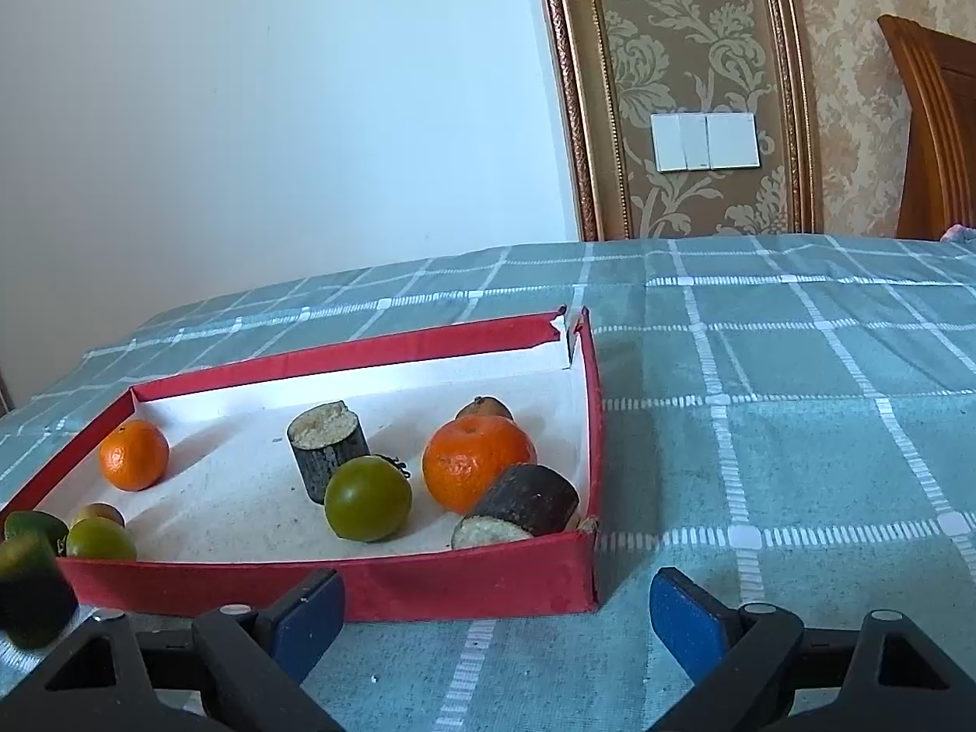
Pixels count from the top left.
<question>For a 5.8 centimetres opening, is the green tomato at <368, 501> narrow enough?</question>
<answer>Yes.</answer>
<question>Report the point-to-point distance between the green checked cloth at <838, 430> and the green tomato at <368, 501>. [cm] Tell me briefly.</question>
<answer>About 21.4 centimetres, straight-line.</answer>
